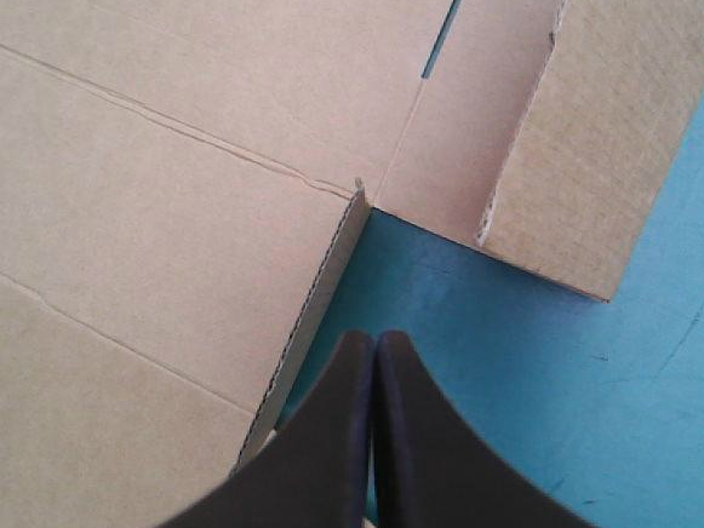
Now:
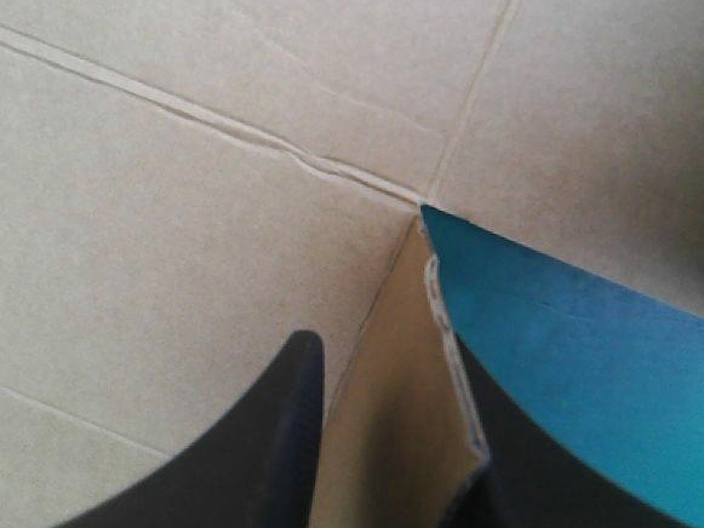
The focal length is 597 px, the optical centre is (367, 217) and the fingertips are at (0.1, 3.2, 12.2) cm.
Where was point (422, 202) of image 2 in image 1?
[371, 205]
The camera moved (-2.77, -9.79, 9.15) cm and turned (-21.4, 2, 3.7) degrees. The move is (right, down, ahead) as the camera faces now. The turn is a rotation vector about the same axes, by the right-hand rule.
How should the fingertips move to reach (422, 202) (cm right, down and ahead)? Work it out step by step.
Same point in image 1: (371, 205)
Lens distortion: small
Without the rotation = (371, 205) rotated by (21.4, -2, -3.7) degrees = (341, -30)
Shift in y = -30 - 202 = -232 px
Pixels from centre = -30 - 217 = -247 px
Depth = (focal length * move down - pixels from centre * move ahead) / shift = (597 * (-9.79) - (-247) * 9.15) / (-232) = (-5844.63 - (-2260.05)) / (-232) = -3584.58 / (-232) = 15.5 cm
Right of the camera = (x - centre x) * depth / focal length = (422 - 367) * 15.5 / 597 = 1.4 cm
Down from the camera = (y - centre y) * depth / focal length = (202 - 217) * 15.5 / 597 = -0.4 cm
From the fingertips = (right, down, depth) - fingertips = (1.4, -0.4, 15.5) - (0.1, 3.2, 12.2) = (1.3, -3.6, 3.3) cm
If I closed now, would that point be between the fingertips? no
